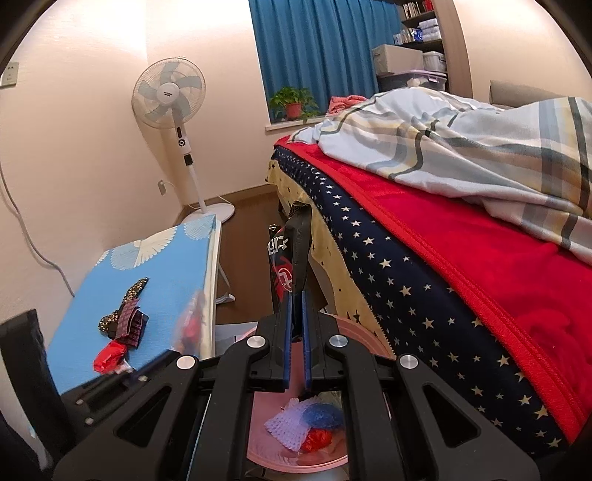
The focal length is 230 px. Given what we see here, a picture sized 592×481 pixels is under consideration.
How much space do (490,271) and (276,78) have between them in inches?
90.48

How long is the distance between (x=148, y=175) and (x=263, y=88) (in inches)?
37.44

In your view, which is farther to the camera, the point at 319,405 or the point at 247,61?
the point at 247,61

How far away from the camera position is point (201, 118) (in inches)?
50.63

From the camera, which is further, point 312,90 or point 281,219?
point 312,90

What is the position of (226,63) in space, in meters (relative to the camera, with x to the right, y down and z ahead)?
(-0.468, -1.225, 1.134)

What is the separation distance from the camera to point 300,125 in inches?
59.14

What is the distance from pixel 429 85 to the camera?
1.455 m

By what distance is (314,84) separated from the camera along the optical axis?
185.2cm

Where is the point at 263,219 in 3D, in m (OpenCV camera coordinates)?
(-0.198, -0.147, 1.385)

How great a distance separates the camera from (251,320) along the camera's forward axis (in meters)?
0.764

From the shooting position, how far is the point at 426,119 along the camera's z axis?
1.169 ft

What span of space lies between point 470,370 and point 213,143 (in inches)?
65.82

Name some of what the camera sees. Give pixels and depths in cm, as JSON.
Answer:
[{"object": "potted plant", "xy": [294, 103], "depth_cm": 157.8}, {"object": "black snack wrapper", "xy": [291, 255], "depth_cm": 13.1}, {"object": "bed", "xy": [462, 259], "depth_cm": 16.8}, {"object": "standing fan", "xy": [170, 92], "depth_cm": 87.7}]

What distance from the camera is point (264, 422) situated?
1.123 ft

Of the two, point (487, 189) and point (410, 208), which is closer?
point (487, 189)

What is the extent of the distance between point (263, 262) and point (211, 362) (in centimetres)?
98.1

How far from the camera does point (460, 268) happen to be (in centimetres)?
16.2
